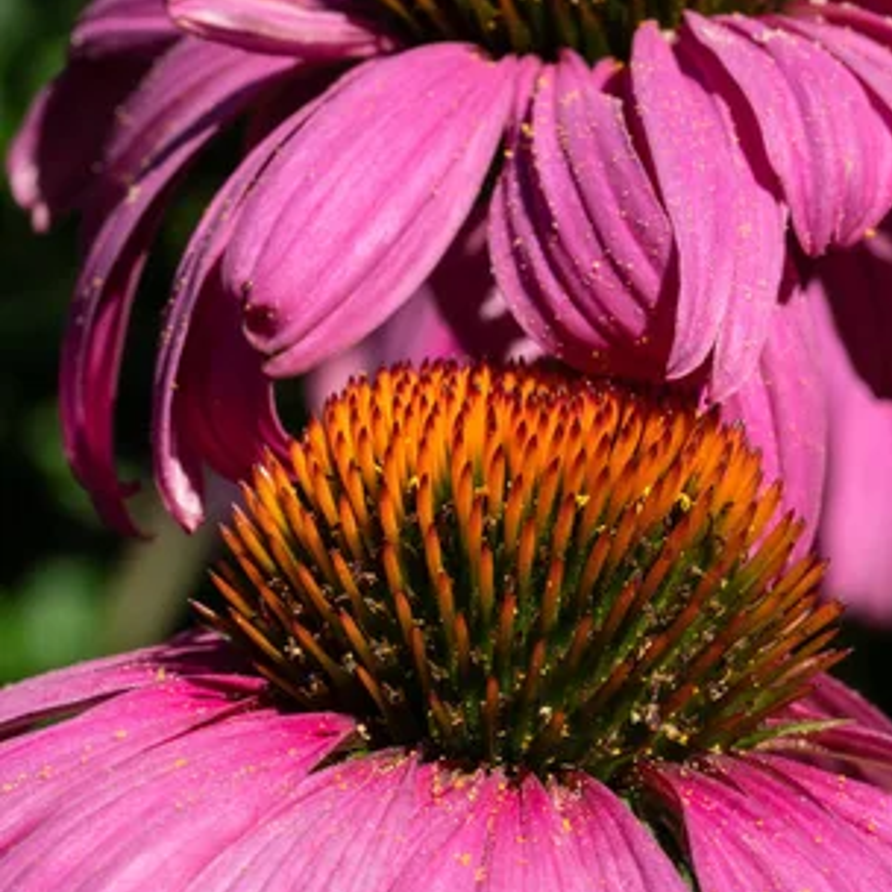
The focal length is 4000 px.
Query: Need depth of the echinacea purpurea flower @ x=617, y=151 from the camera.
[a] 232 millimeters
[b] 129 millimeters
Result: a
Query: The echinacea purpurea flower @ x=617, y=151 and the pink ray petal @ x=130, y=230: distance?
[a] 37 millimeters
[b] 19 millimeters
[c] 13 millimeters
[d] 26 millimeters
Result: a
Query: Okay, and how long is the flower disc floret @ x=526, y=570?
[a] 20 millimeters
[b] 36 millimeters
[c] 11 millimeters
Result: b
